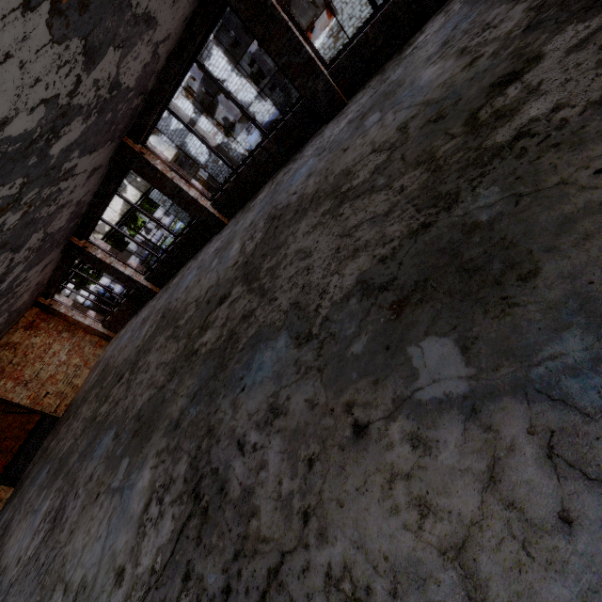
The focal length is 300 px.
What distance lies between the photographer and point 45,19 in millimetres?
2736

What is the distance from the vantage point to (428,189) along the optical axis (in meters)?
2.65

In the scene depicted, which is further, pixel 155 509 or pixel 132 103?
pixel 132 103

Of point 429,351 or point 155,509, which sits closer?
point 429,351

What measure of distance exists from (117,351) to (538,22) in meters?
12.6

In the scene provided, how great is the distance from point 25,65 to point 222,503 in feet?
14.4

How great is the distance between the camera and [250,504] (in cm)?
208

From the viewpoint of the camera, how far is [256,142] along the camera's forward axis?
24453 mm

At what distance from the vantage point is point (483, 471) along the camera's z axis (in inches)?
49.5

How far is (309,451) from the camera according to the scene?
6.48 feet

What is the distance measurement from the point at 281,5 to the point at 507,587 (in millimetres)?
8194

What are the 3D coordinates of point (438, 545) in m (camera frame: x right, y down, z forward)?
(0.56, 0.99, 1.23)

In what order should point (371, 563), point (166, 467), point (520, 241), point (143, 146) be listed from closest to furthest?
point (371, 563)
point (520, 241)
point (166, 467)
point (143, 146)

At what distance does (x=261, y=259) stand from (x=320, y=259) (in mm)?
1747

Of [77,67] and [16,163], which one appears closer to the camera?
[77,67]

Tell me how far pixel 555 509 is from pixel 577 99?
2.48 metres

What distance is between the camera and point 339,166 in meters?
4.67

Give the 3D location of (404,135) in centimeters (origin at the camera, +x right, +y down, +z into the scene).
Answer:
(124, -197, 360)

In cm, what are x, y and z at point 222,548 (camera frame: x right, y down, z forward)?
(-53, 168, 204)

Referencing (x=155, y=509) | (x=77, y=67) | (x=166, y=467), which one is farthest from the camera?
(x=77, y=67)

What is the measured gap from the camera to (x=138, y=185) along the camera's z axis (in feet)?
72.3

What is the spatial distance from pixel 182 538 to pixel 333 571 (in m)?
1.56

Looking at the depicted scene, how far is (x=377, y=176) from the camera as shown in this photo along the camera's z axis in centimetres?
352
